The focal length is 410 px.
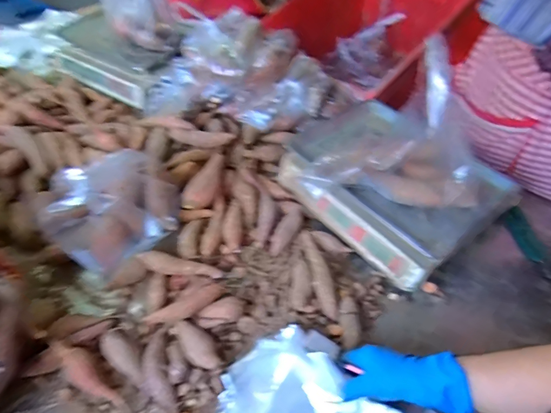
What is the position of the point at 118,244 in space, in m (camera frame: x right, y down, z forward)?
(-0.260, 0.062, 0.680)

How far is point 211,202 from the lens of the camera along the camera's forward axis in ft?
2.416

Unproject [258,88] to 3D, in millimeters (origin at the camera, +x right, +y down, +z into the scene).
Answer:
(-38, -258, 896)

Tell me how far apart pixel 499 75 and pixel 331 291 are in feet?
1.670

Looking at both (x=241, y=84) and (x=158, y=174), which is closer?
(x=158, y=174)

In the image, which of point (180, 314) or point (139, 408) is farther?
point (180, 314)

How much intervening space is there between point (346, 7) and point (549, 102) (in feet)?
3.539

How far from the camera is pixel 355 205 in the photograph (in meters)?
0.671

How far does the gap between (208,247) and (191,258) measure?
0.107ft

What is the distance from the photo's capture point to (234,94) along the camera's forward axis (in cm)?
88.0

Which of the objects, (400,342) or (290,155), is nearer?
(400,342)

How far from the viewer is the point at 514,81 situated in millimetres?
717

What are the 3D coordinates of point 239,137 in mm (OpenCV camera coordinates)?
(-77, -150, 882)

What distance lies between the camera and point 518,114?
0.730 meters

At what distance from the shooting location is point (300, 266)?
664 mm

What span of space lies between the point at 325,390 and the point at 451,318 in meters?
0.254

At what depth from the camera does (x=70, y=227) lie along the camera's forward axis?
0.605m

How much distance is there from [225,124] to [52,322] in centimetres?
53.7

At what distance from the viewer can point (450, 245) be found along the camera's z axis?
1.976 feet

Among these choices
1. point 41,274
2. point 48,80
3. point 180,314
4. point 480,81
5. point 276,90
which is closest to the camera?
point 180,314

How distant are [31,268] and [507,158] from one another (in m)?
0.890

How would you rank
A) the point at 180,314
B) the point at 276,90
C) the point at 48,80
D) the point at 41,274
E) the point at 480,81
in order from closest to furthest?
1. the point at 180,314
2. the point at 41,274
3. the point at 480,81
4. the point at 276,90
5. the point at 48,80

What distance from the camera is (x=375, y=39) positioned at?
4.658ft
